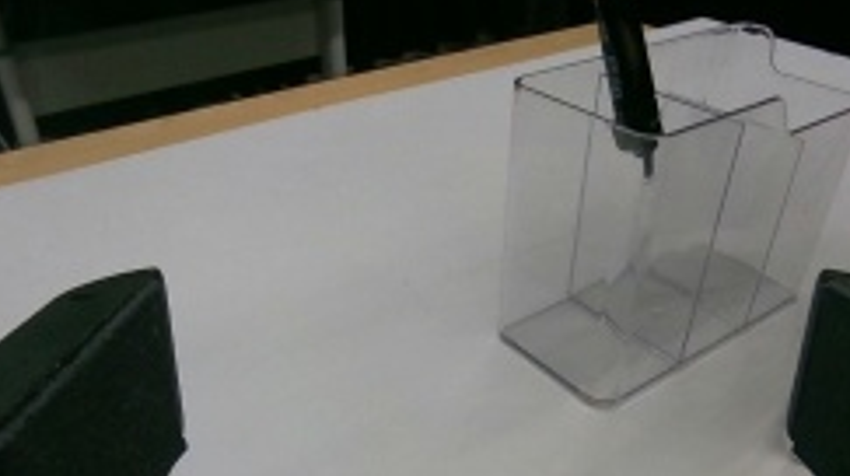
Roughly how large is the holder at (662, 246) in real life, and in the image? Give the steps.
Real size ≈ 13.0 cm
Opposite edges: (673, 370), (693, 35)
Size in pixels = √((693 − 673)² + (370 − 35)²) = 336 px
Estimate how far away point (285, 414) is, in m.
0.267
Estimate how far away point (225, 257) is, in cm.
35.2
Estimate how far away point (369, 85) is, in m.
0.588
